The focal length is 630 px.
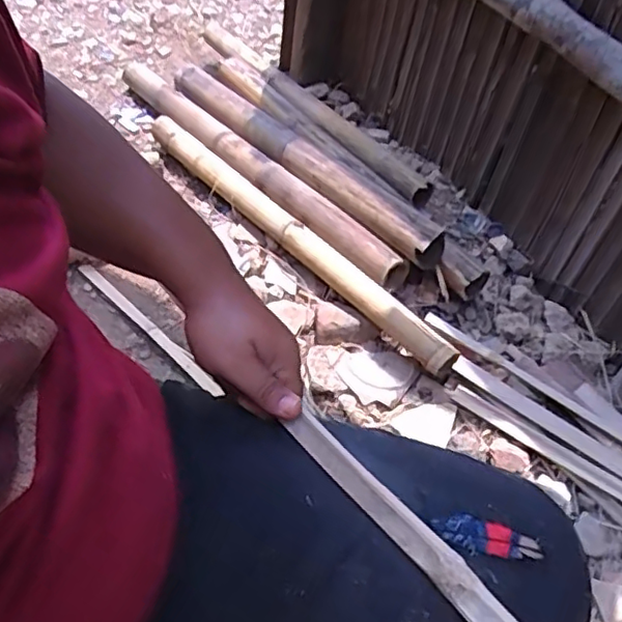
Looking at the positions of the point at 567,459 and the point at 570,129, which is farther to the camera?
the point at 570,129

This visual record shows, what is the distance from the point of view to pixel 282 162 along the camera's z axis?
1.158m

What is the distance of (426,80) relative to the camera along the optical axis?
1.245 meters

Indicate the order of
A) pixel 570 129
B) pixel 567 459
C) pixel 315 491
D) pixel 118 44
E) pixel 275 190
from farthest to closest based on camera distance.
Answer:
1. pixel 118 44
2. pixel 275 190
3. pixel 570 129
4. pixel 567 459
5. pixel 315 491

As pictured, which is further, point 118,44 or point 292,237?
point 118,44

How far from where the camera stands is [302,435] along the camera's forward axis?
0.442 meters

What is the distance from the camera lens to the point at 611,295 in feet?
3.655

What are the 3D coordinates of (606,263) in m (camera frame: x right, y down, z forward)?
(0.517, -0.082, 1.100)

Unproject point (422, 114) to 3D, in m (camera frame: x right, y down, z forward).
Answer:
(0.231, -0.407, 1.303)

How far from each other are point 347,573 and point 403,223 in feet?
2.196

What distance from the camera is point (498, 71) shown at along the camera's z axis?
3.491 feet

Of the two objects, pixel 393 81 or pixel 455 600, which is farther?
pixel 393 81

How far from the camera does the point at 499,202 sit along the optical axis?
1.272 metres

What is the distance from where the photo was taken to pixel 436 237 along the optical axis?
965mm

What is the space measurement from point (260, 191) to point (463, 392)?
50.5cm

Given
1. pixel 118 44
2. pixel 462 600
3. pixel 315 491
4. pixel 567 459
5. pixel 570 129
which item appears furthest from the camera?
pixel 118 44

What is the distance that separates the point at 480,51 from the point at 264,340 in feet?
2.765

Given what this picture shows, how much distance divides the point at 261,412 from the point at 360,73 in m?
1.134

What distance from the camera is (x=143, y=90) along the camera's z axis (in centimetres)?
136.6

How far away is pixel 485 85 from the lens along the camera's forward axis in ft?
3.671

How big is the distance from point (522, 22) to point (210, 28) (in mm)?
930

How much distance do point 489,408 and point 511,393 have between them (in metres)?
0.041

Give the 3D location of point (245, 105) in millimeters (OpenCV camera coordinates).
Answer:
(-135, -422, 1289)
